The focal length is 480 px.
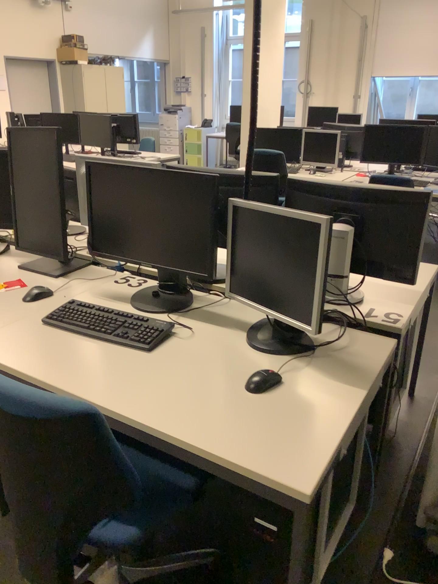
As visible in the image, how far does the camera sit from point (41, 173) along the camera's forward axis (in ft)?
6.84

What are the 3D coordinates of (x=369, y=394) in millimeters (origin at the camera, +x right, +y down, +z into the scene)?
(433, 312, 1384)

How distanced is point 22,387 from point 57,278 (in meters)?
1.20

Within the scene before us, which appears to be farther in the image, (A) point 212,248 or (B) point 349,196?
(B) point 349,196

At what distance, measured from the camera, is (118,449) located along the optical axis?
3.41ft

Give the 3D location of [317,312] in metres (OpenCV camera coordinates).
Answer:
(0.29, 0.08, 1.40)

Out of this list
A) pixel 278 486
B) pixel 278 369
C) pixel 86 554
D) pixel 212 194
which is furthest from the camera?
pixel 212 194

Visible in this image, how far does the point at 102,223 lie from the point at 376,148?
355 centimetres

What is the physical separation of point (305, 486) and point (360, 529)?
3.11 ft

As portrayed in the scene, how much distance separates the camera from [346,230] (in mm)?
1349

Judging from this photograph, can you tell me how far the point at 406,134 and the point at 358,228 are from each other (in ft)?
10.2

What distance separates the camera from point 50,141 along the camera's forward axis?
6.67ft

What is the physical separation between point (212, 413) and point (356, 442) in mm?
646

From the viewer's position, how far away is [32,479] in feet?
3.58

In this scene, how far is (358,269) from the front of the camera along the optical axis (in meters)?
1.95

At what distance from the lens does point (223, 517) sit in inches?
72.2

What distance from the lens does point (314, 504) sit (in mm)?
1082

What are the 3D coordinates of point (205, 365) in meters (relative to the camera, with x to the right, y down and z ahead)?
(-0.04, 0.24, 1.45)

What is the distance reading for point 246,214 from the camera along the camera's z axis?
1.54 m

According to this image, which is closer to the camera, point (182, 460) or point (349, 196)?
point (182, 460)

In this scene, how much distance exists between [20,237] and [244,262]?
4.12 feet

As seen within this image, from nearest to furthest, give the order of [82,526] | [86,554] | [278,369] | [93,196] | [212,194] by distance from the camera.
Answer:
1. [82,526]
2. [86,554]
3. [278,369]
4. [212,194]
5. [93,196]
